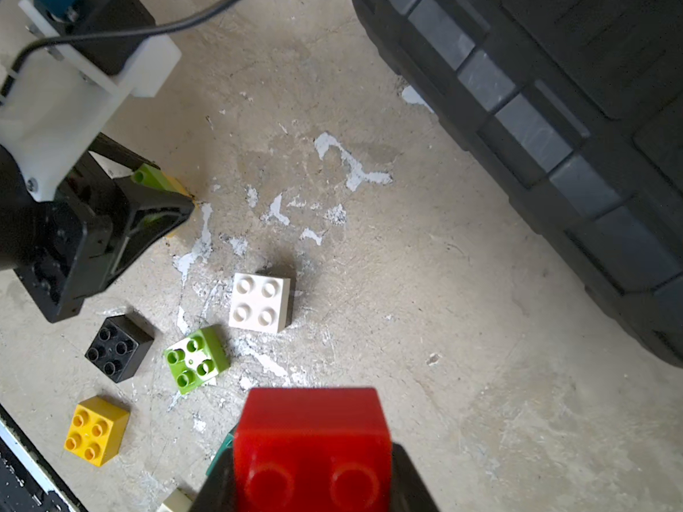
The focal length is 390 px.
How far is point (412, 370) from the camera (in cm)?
25.8
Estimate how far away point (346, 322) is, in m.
0.27
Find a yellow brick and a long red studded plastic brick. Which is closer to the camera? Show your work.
Yellow brick: pixel (97, 429), depth: about 27.4 cm
Long red studded plastic brick: pixel (311, 441), depth: about 7.7 cm
Compare the depths: 7.7 < 27.4
Closer to the camera: long red studded plastic brick
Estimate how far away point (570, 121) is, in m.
0.18
